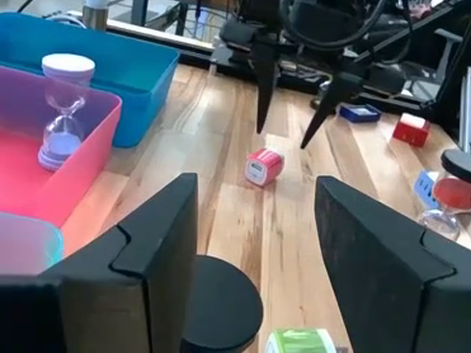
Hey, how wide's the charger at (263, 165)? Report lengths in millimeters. Somewhere near 36mm.
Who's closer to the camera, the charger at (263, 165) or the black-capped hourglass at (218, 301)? It looks like the black-capped hourglass is nearer.
